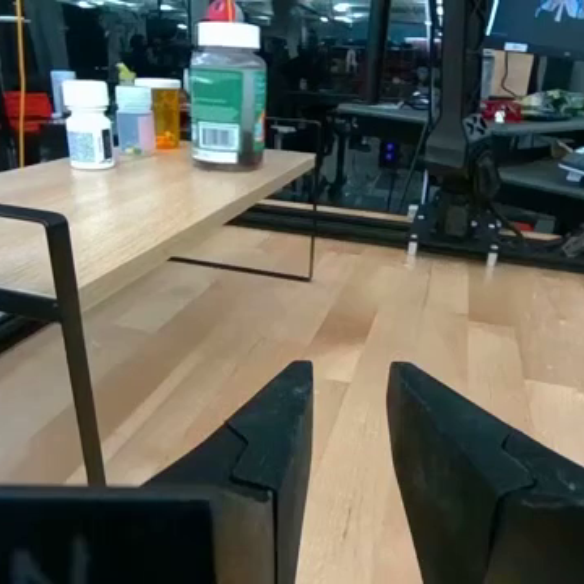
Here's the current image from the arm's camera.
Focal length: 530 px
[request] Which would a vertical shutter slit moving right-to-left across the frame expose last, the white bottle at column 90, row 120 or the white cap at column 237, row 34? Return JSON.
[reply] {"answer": "the white bottle"}
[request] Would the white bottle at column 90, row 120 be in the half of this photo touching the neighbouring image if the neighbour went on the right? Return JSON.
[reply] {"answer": "no"}
